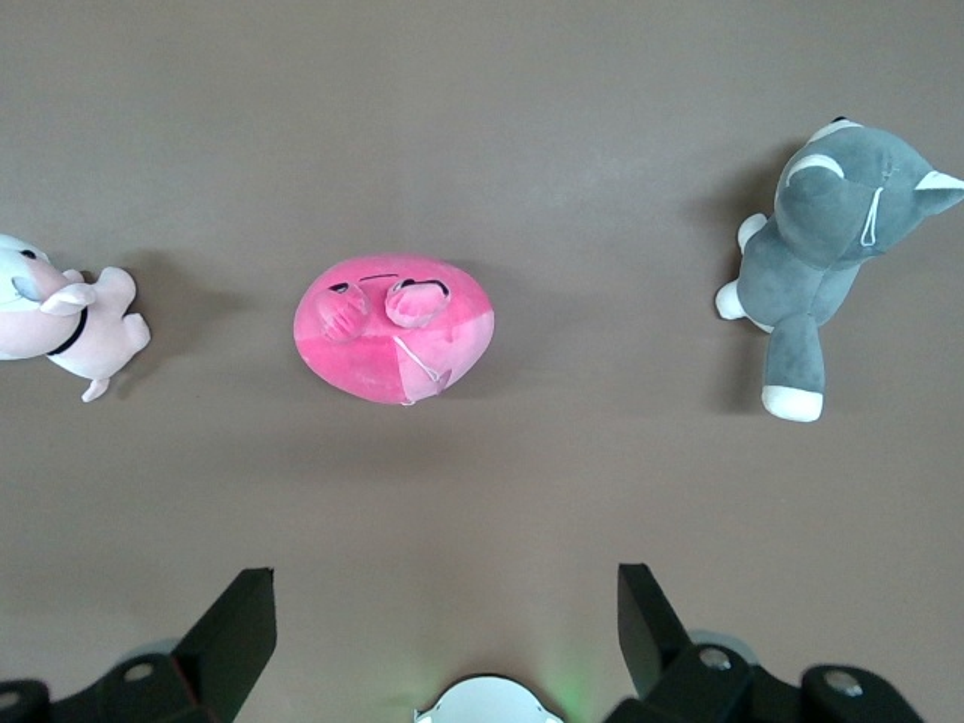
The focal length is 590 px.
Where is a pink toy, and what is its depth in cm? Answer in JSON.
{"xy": [393, 327], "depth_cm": 49.0}
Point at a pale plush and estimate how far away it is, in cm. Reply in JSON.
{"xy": [854, 189], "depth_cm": 46.0}
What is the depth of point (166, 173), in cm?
62.5
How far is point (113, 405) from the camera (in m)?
0.68
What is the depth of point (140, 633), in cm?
73.3
